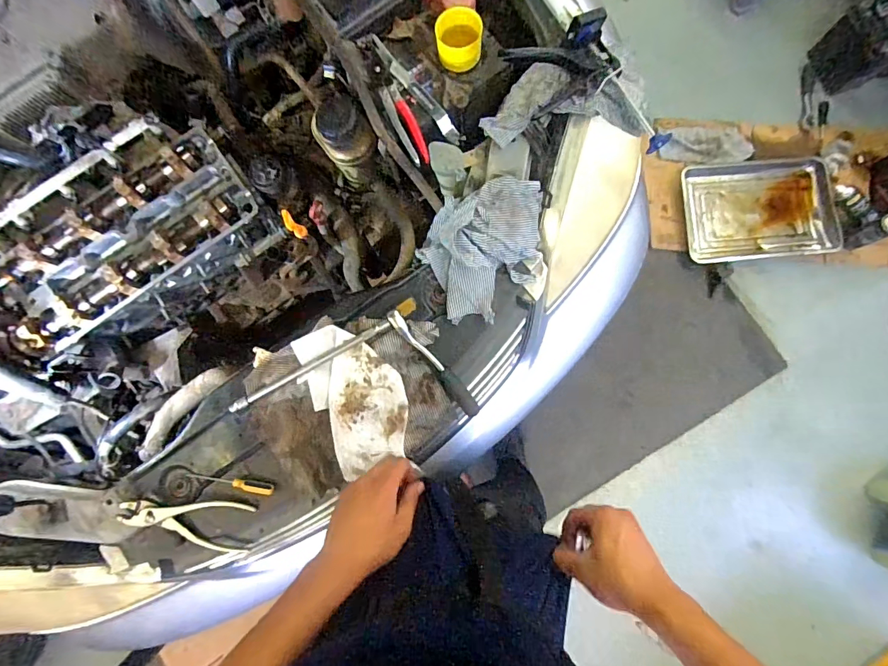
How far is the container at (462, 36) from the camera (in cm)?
66.1
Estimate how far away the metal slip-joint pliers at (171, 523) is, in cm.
63.3
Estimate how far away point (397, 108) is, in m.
0.648
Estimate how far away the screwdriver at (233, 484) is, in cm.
64.8
